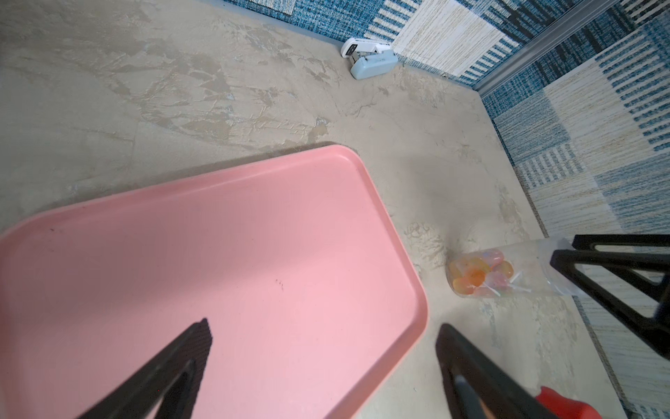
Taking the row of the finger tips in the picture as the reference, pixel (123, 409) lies below it.
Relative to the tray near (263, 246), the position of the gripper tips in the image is lower.
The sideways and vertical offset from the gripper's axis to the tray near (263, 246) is 0.054 m left and 0.039 m down.
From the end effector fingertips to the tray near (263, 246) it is 0.127 m.
